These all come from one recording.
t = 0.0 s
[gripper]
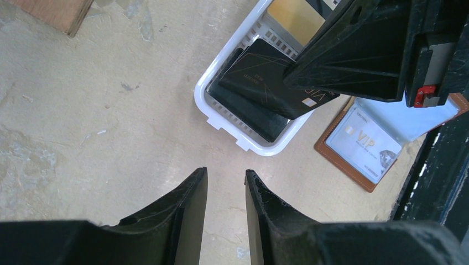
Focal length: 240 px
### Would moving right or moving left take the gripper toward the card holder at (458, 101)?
Right

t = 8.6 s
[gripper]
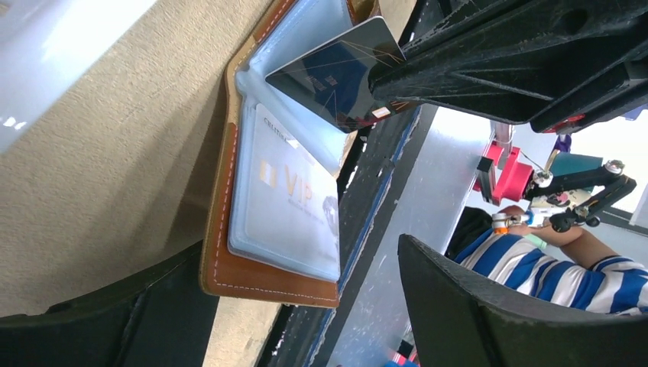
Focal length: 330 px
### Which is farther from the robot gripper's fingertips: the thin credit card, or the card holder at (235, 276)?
The thin credit card

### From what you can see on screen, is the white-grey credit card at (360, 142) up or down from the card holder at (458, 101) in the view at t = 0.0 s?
Down

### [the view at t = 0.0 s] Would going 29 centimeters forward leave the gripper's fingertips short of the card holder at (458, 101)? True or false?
False

